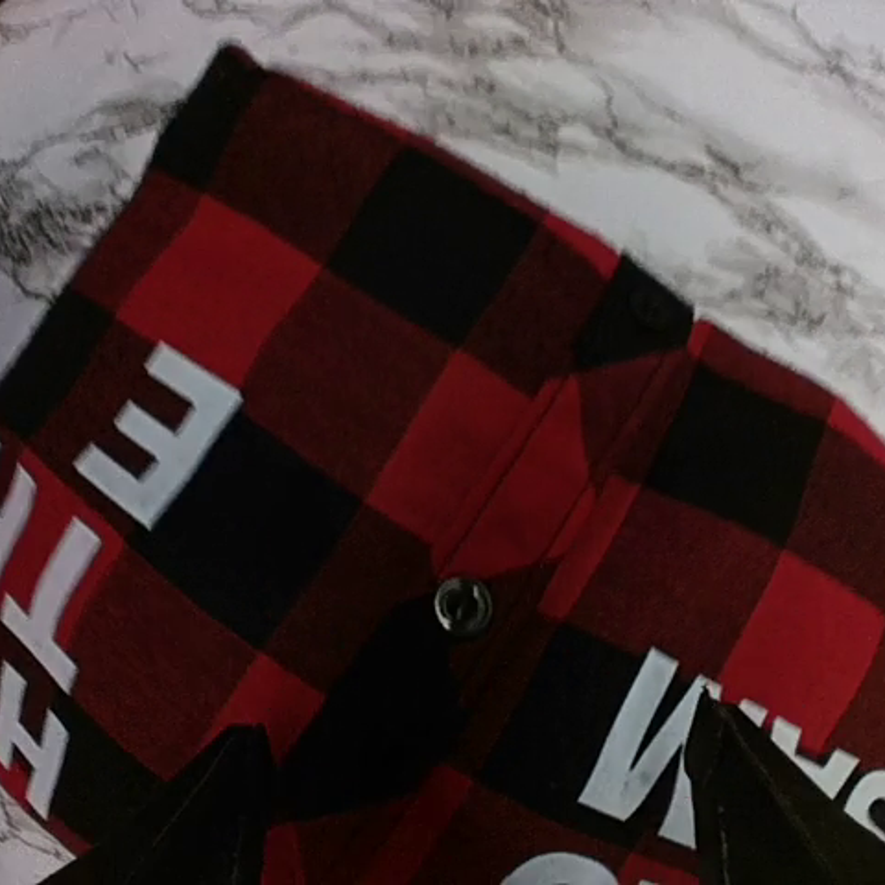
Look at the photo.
Reading the photo row by row from the bottom, which of the button seen at (463, 603) or the plaid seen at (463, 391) would you reach first? Answer: the button
Does a band rising from the image's bottom edge touch the plaid before it touches the button seen at (463, 603)? Answer: no
